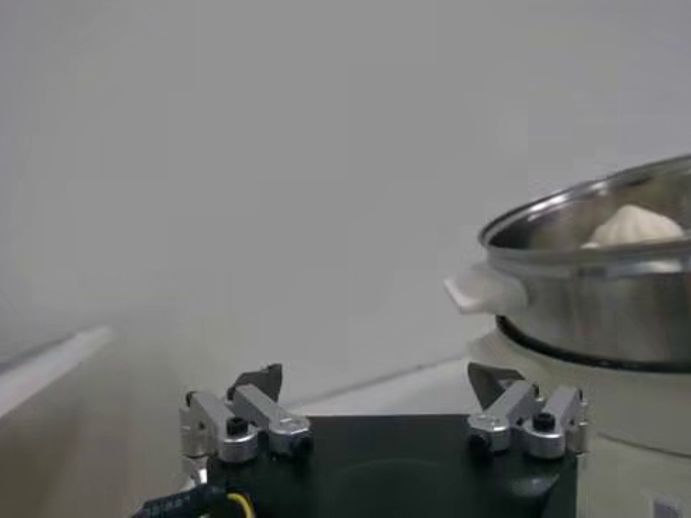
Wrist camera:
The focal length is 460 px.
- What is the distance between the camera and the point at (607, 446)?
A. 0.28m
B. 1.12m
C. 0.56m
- A
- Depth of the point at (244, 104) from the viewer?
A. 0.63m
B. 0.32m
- A
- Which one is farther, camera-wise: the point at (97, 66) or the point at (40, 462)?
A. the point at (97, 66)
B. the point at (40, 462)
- B
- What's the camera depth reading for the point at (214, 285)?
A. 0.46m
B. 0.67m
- B
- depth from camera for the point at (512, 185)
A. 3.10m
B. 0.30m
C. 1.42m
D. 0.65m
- D
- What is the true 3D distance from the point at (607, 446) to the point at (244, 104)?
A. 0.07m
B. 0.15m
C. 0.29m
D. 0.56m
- D
